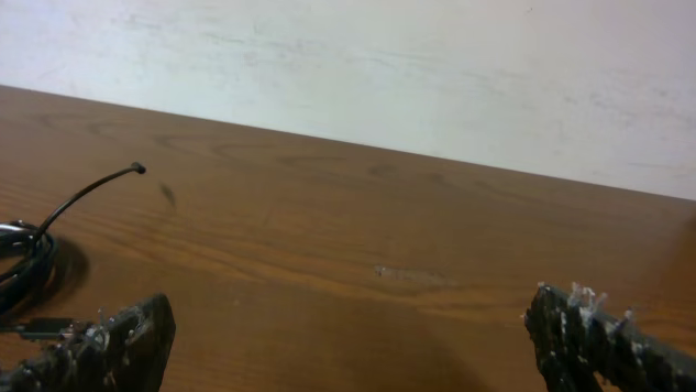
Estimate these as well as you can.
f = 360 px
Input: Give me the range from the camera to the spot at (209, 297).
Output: Around 30.2 cm.
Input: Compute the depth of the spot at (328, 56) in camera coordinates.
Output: Around 56.1 cm.
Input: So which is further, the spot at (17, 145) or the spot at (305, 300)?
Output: The spot at (17, 145).
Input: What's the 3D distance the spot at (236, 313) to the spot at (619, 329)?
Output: Around 27.4 cm.
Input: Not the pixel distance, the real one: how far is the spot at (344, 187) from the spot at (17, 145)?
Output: Around 44.3 cm.
